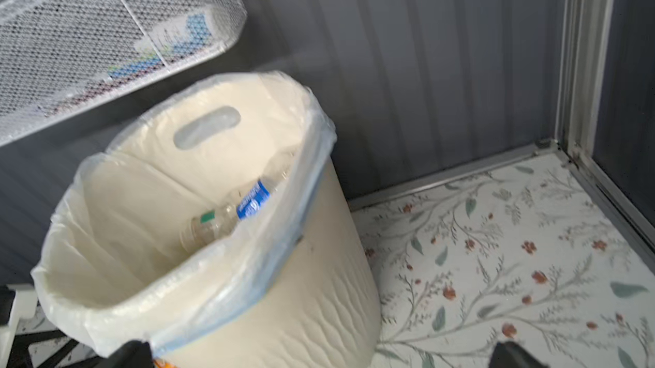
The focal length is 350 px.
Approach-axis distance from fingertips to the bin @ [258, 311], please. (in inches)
5 inches
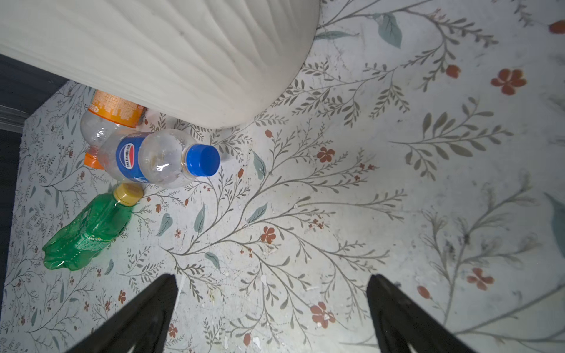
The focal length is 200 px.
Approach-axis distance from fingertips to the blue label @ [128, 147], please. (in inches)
6 inches
